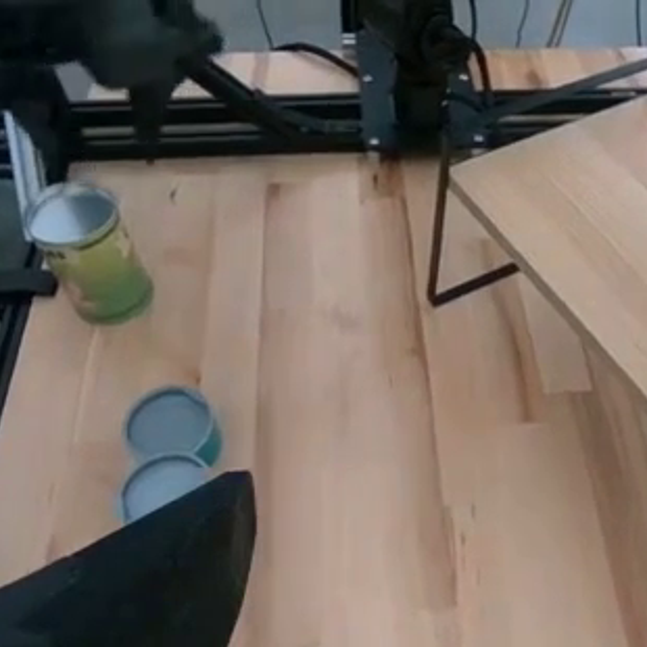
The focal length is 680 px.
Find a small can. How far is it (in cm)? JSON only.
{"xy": [76, 228], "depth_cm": 50.4}
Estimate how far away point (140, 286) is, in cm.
57.0
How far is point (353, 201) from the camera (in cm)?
67.1
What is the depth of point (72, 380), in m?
0.539
